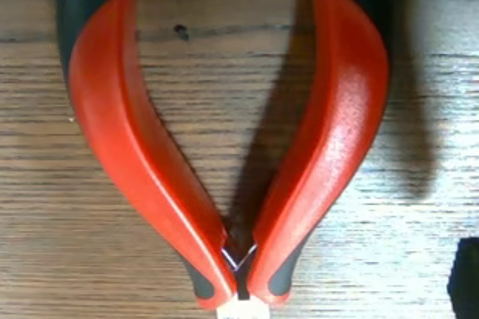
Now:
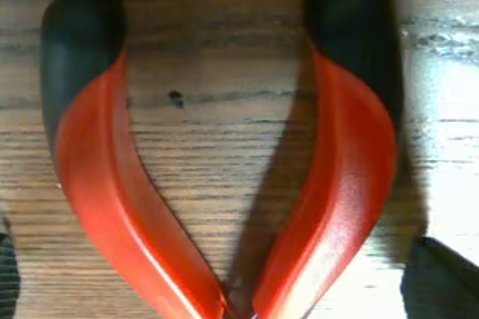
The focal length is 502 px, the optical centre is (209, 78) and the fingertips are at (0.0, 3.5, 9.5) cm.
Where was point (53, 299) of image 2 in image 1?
[62, 234]
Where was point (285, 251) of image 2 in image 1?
[284, 180]
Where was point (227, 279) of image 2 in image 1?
[228, 215]
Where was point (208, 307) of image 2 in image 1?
[212, 237]
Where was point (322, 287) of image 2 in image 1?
[320, 210]
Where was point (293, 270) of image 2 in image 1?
[292, 196]
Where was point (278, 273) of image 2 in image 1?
[277, 201]
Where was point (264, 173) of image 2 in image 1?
[264, 107]
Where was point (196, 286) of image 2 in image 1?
[201, 217]
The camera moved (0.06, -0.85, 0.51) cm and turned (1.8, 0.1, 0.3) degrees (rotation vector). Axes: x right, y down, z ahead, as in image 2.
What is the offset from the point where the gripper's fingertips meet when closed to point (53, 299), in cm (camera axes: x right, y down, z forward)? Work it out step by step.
Match in image 1: (62, 234)
Lens distortion: small
Without the rotation = (62, 234) rotated by (-1.8, -0.1, -0.3) degrees = (60, 252)
Disparity in y = 252 - 299 = -47 px
Pixels from centre = 252 - 78 = 174 px
Depth = (focal length × move down - pixels from centre × move ahead) / disparity = (502 × (-0.85) - 174 × 0.51) / (-47) = (-426.7 - 88.74) / (-47) = -515.44 / (-47) = 11.0 cm
Right of the camera = (x - centre x) × depth / focal length = (53 - 209) × 11.0 / 502 = -3.4 cm
Down from the camera = (y - centre y) × depth / focal length = (299 - 78) × 11.0 / 502 = 4.8 cm
Offset = (right, down, depth) - fingertips = (-3.4, 4.8, 11.0) - (0.0, 3.5, 9.5) = (-3.4, 1.3, 1.5) cm
Would the fingertips close on that exact spot? no
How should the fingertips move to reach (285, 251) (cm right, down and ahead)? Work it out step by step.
Match in image 1: (284, 180)
Lens distortion: small
Without the rotation = (284, 180) rotated by (-1.8, -0.1, -0.3) degrees = (284, 196)
Disparity in y = 196 - 251 = -55 px
Pixels from centre = 196 - 78 = 118 px
Depth = (focal length × move down - pixels from centre × move ahead) / disparity = (502 × (-0.85) - 118 × 0.51) / (-55) = (-426.7 - 60.18) / (-55) = -486.88 / (-55) = 8.9 cm
Right of the camera = (x - centre x) × depth / focal length = (285 - 209) × 8.9 / 502 = 1.3 cm
Down from the camera = (y - centre y) × depth / focal length = (251 - 78) × 8.9 / 502 = 3.1 cm
Offset = (right, down, depth) - fingertips = (1.3, 3.1, 8.9) - (0.0, 3.5, 9.5) = (1.3, -0.4, -0.6) cm
Would the fingertips close on that exact spot? yes
